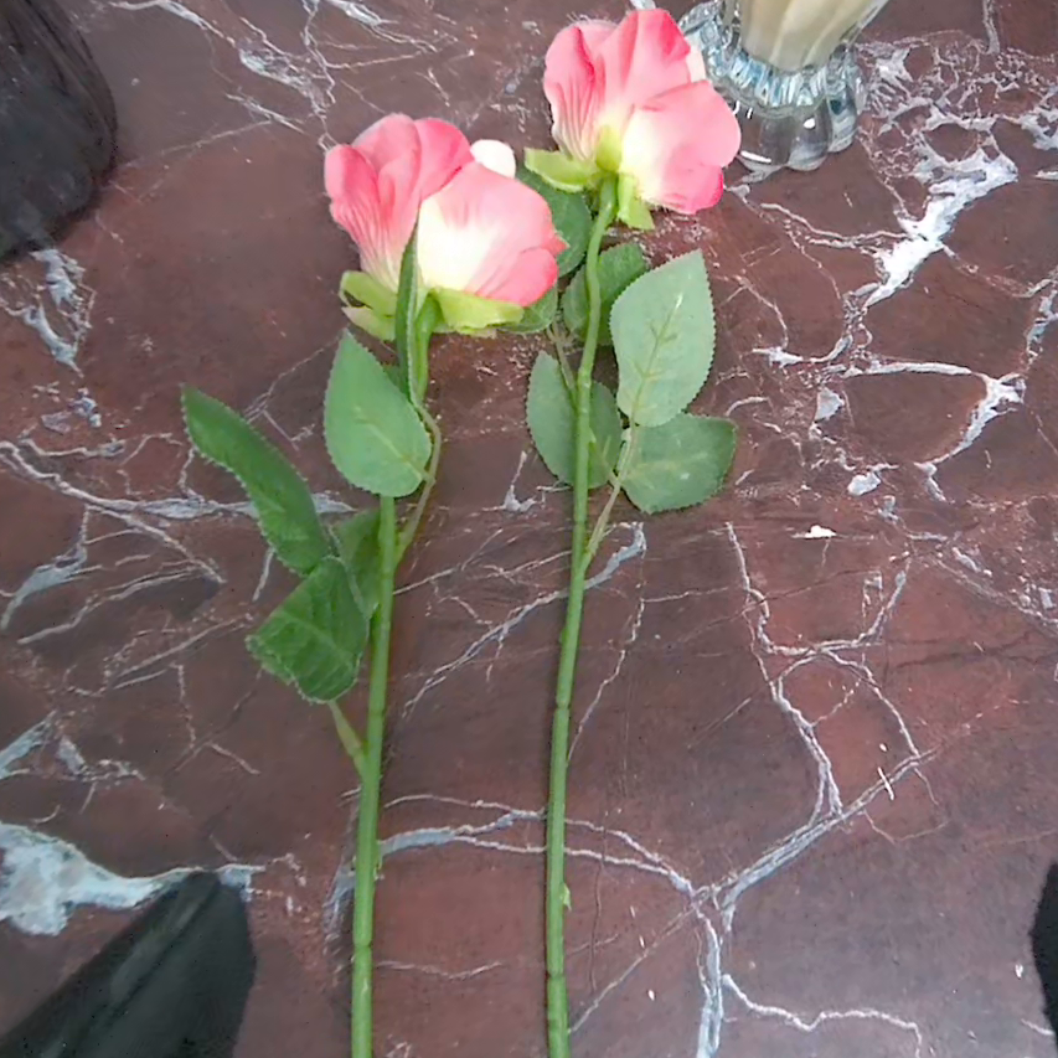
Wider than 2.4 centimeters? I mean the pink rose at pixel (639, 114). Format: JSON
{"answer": true}
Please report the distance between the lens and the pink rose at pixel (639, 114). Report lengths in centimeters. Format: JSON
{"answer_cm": 30.7}
